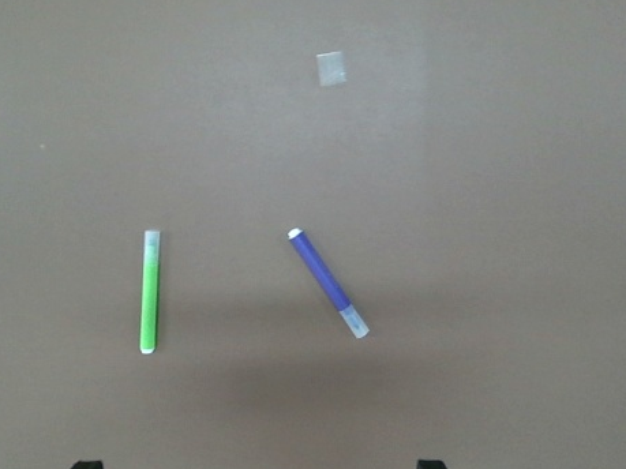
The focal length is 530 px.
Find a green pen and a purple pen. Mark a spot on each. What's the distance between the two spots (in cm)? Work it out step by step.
Green pen: at (147, 292), depth ≈ 55.7 cm
Purple pen: at (330, 282), depth ≈ 54.3 cm
Offset across the image ≈ 19.2 cm
Depth offset = 55.7 − 54.3 = 1.4 cm
Total distance = √(offset across the image² + depth offset²) = √(19.2² + 1.4²) = 19.3 cm
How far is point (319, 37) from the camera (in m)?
0.514
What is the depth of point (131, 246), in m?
0.557
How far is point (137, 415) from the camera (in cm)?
58.8
